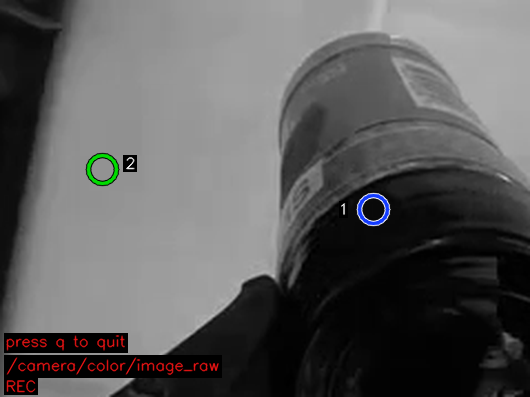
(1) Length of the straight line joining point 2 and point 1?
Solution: About 29.4 cm
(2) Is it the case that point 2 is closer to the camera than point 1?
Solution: No
